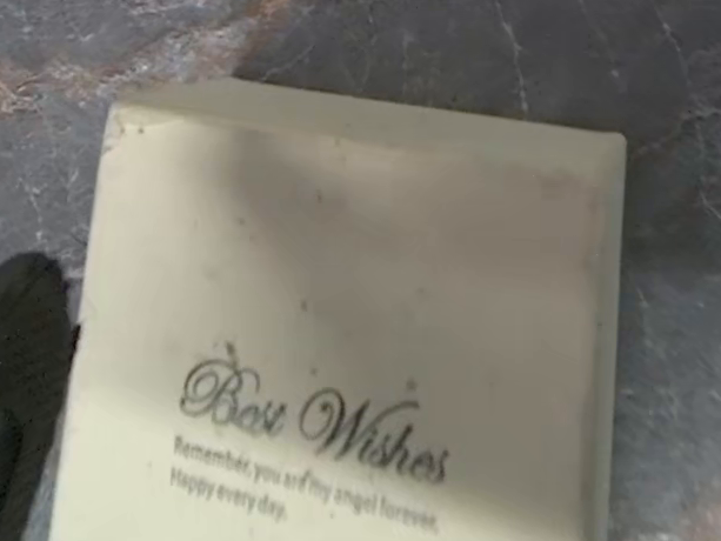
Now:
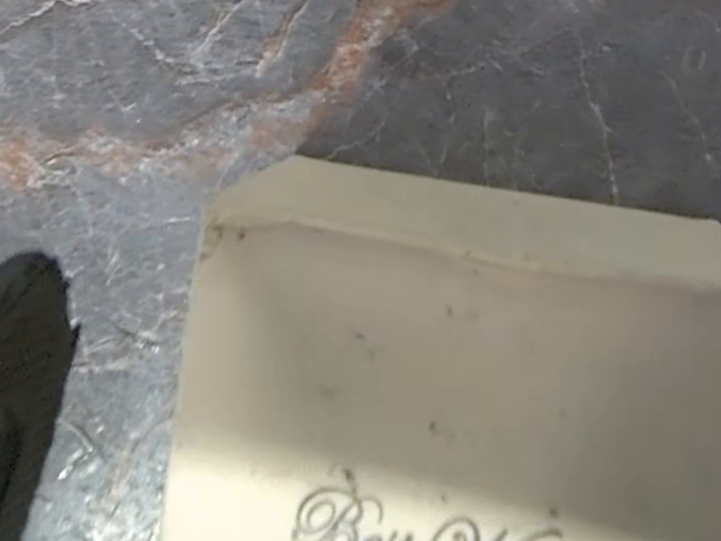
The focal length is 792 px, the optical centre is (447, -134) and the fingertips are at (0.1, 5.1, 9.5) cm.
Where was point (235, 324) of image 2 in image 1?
[133, 210]
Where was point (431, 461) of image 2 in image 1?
[303, 338]
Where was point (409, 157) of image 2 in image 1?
[335, 78]
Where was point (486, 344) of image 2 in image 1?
[352, 228]
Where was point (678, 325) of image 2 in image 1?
[528, 208]
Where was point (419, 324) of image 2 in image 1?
[293, 209]
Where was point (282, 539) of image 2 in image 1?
[172, 406]
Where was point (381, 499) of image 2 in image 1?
[258, 371]
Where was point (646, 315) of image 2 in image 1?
[498, 199]
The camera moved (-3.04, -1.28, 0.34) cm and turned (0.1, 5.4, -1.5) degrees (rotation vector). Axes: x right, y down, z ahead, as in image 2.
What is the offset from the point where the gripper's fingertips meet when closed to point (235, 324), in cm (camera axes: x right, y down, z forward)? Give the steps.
Match in image 1: (133, 210)
Lens distortion: small
With the camera's turn undone = (133, 210) rotated by (-0.1, -5.4, 1.5) degrees = (33, 217)
Shift in x = 33 − 235 = -202 px
Pixels from centre = 33 − 447 = -414 px
Depth = (focal length × move right − pixels from centre × move ahead) / shift = (792 × (-3.04) − (-414) × 0.34) / (-202) = (-2407.68 − (-140.76)) / (-202) = -2266.92 / (-202) = 11.2 cm
Right of the camera ≈ -3.0 cm
Down from the camera ≈ 6.0 cm
From the fingertips = (right, down, depth) − fingertips = (-3.0, 6.0, 11.2) − (0.1, 5.1, 9.5) = (-3.1, 0.9, 1.7) cm
Between the fingers? maybe
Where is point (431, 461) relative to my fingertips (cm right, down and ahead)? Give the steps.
Match in image 1: (303, 338)
Lens distortion: small
With the camera's turn undone = (303, 338) rotated by (-0.1, -5.4, 1.5) degrees = (211, 346)
Shift in x = 211 − 431 = -220 px
Pixels from centre = 211 − 447 = -236 px
Depth = (focal length × move right − pixels from centre × move ahead) / shift = (792 × (-3.04) − (-236) × 0.34) / (-220) = (-2407.68 − (-80.24)) / (-220) = -2327.44 / (-220) = 10.6 cm
Right of the camera ≈ -0.2 cm
Down from the camera ≈ 7.4 cm
From the fingertips = (right, down, depth) − fingertips = (-0.2, 7.4, 10.6) − (0.1, 5.1, 9.5) = (-0.3, 2.3, 1.1) cm
Between the fingers? no
